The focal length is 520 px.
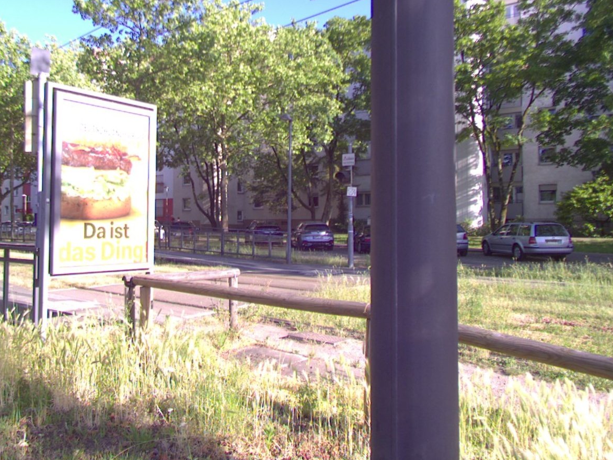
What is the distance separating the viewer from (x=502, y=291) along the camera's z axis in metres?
10.6

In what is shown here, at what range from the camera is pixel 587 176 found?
3993cm

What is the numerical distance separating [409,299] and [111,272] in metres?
5.21

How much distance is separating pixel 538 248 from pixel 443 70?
66.2 ft

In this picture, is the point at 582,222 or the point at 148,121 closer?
the point at 148,121

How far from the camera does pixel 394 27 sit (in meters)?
2.02

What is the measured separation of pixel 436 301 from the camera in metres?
8.68

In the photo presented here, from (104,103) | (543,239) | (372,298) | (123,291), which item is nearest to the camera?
(104,103)

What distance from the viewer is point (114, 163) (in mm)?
5562

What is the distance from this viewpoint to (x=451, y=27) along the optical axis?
201 centimetres

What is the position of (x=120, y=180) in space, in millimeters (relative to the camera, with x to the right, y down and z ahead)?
(-2107, -550, 5665)

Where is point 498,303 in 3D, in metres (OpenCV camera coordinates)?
(3.03, 1.14, 9.04)

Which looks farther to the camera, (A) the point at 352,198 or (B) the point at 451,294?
(A) the point at 352,198

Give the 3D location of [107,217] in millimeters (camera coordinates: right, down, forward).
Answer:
(-2203, -124, 5520)

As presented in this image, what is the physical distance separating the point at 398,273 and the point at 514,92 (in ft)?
63.4

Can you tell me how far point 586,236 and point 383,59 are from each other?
37.5 metres

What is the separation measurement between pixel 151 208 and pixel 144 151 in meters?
0.67

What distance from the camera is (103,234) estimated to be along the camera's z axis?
5.42 metres

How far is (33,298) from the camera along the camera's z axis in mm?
8651

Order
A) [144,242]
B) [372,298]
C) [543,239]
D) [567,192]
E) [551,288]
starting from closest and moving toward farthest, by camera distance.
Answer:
1. [144,242]
2. [372,298]
3. [551,288]
4. [543,239]
5. [567,192]

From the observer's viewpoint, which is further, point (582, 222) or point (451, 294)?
point (582, 222)

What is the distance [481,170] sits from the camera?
131 ft

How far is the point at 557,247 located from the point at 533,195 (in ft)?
73.3
